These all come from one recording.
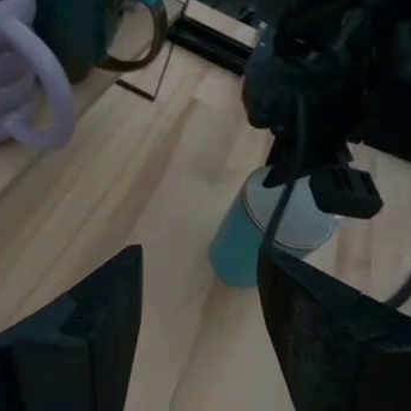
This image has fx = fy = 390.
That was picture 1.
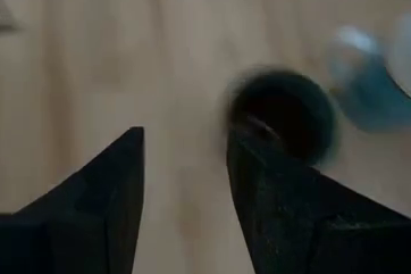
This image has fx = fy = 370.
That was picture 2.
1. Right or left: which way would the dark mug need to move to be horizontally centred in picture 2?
left
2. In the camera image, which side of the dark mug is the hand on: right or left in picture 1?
right
